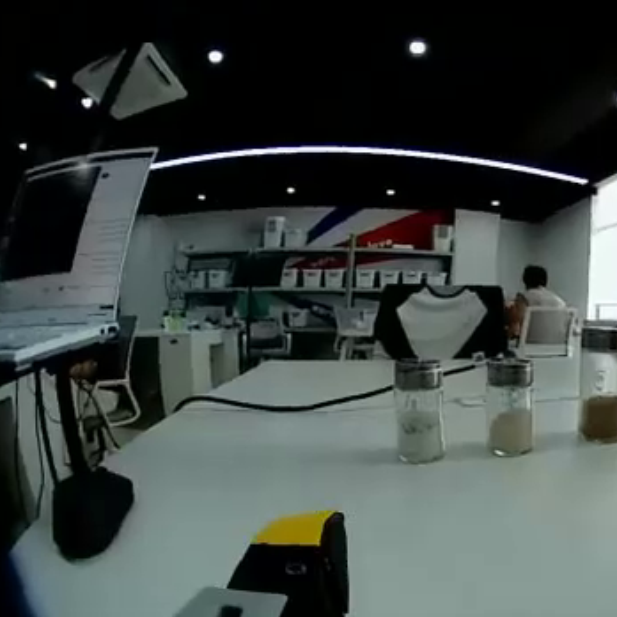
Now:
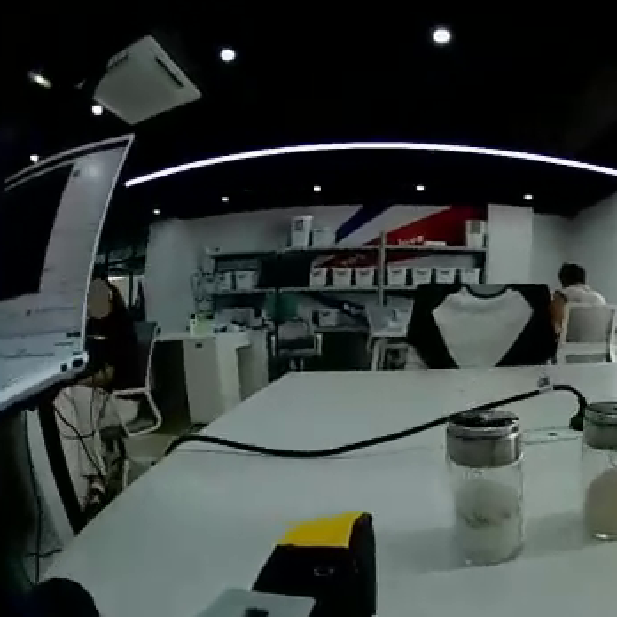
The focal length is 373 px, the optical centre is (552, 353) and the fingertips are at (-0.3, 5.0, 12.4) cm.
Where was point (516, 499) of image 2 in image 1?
[438, 417]
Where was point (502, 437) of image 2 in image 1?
[428, 369]
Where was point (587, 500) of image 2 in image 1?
[491, 430]
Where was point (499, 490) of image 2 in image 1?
[426, 412]
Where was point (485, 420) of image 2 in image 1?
[419, 362]
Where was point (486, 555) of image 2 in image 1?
[413, 456]
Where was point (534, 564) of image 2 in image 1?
[448, 466]
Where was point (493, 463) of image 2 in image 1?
[422, 388]
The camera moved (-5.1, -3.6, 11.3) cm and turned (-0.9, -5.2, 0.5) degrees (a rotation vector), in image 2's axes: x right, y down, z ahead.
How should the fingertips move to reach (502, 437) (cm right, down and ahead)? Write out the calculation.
In image 1: (428, 369)
Lens distortion: small
Corrected for the turn = (428, 369) rotated by (0.9, 5.2, -0.5) degrees = (465, 364)
Disparity in y = 364 - 437 = -73 px
Pixels from centre = 364 - 353 = 11 px
Depth = (focal length * move down - pixels from centre * move ahead) / disparity = (373 * (-3.6) - 11 * 11.3) / (-73) = (-1342.8 - 124.3) / (-73) = -1467.1 / (-73) = 20.1 cm
Right of the camera ~ -2.8 cm
Down from the camera ~ 4.6 cm
Offset = (right, down, depth) - fingertips = (-2.8, 4.6, 20.1) - (-0.3, 5.0, 12.4) = (-2.5, -0.4, 7.7) cm
Would closing now pinch that exact spot? no
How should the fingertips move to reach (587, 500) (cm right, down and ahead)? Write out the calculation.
In image 1: (491, 430)
Lens distortion: too large to triangulate
Depth ~ 23.5 cm
Right of the camera ~ 2.3 cm
Down from the camera ~ 9.9 cm
Offset = (right, down, depth) - fingertips = (2.3, 9.9, 23.5) - (-0.3, 5.0, 12.4) = (2.6, 4.9, 11.1) cm
Would closing now pinch that exact spot? no
